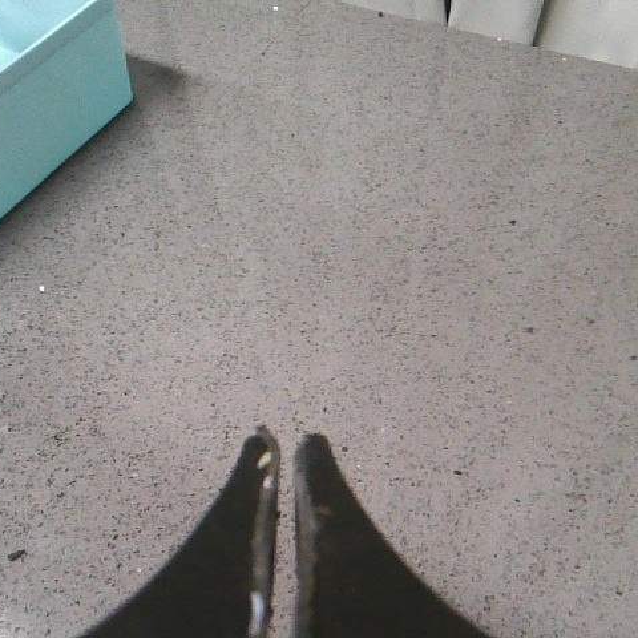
Please report the up or down distance, in the wrist camera image, between the gripper's pointing line and the box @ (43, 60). I need it in cm.
Up by 7.0 centimeters.
Give the lateral move that would center the gripper on the box. I need it in cm.
Left by 16.1 centimeters.
